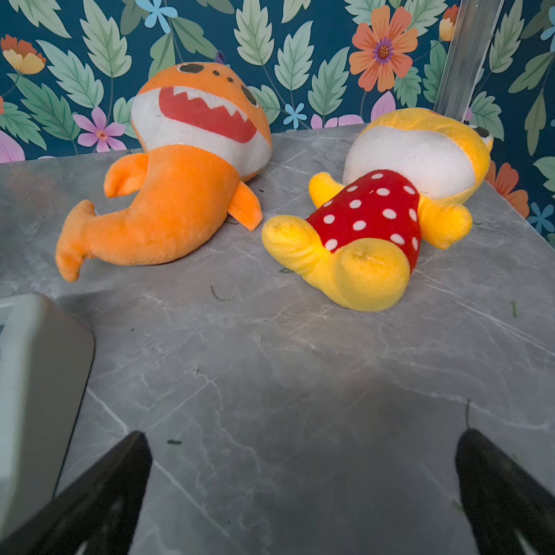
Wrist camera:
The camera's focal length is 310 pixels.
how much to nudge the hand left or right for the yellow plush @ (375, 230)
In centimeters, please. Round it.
Close to 5 cm to the right.

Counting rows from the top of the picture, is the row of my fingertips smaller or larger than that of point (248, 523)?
The row number is smaller for the fingertips.

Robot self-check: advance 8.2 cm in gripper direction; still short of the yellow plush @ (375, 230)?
yes

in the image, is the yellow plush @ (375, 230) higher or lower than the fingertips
The yellow plush @ (375, 230) is higher in the image.

